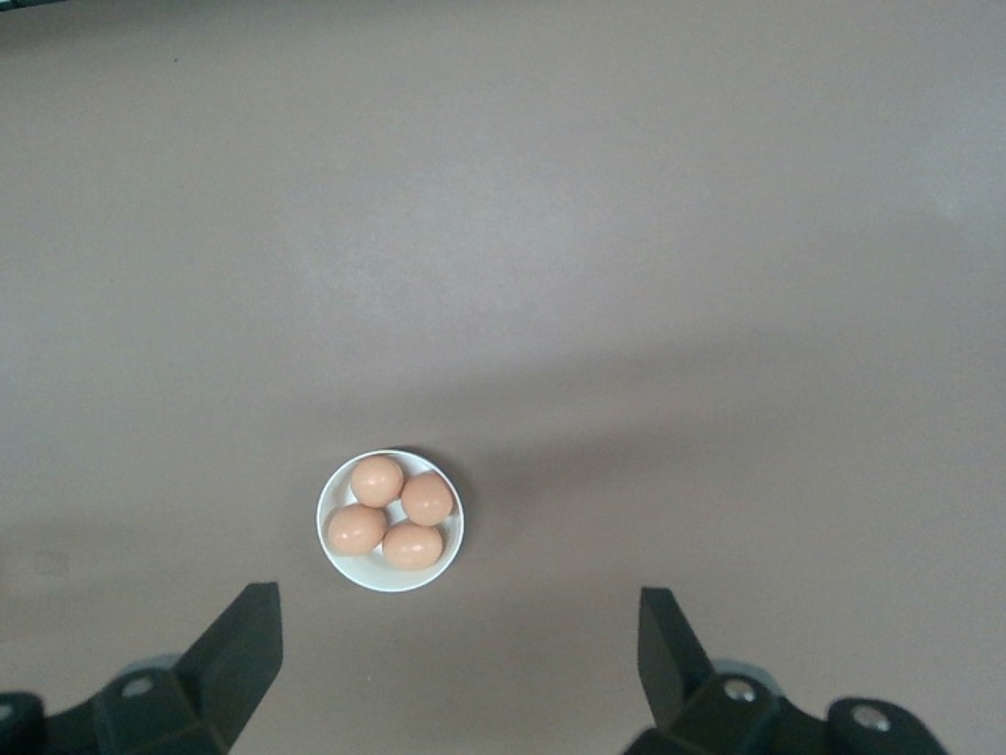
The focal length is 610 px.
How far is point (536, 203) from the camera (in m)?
0.50
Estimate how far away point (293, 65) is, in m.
0.49
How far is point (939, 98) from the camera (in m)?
0.49
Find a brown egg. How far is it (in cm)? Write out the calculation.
Position in the image: (428, 499)
Edge pixels: (415, 476), (438, 523)
Span in the image = sqrt((438 - 415)^2 + (523 - 476)^2) = 52 px
True span ≈ 4.2 cm
Depth = focal length * true span / span in the image = 610 * 4.2 / 52 = 49.3 cm
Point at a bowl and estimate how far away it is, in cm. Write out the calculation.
Position in the image: (371, 573)
Edge pixels: (316, 521), (462, 521)
Span in the image = 462 - 316 = 146 px
True span ≈ 11.9 cm
Depth = focal length * true span / span in the image = 610 * 11.9 / 146 = 49.7 cm
